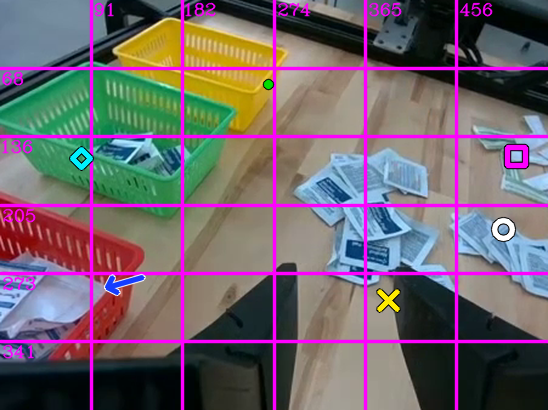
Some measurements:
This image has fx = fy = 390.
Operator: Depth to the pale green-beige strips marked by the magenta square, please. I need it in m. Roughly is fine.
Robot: 0.46 metres
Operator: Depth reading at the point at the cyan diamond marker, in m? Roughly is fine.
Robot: 0.31 metres
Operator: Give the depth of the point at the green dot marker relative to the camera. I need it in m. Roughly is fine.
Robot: 0.43 metres
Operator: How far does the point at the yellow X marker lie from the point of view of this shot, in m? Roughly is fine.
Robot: 0.30 metres
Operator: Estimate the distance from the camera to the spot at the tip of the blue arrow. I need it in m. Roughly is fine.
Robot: 0.26 metres
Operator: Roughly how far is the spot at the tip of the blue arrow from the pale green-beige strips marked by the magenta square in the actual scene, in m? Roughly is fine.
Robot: 0.47 metres
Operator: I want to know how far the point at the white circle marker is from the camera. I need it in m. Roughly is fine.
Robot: 0.35 metres
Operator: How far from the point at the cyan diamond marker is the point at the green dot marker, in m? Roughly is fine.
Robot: 0.21 metres
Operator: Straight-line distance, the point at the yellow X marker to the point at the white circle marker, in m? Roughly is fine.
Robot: 0.15 metres
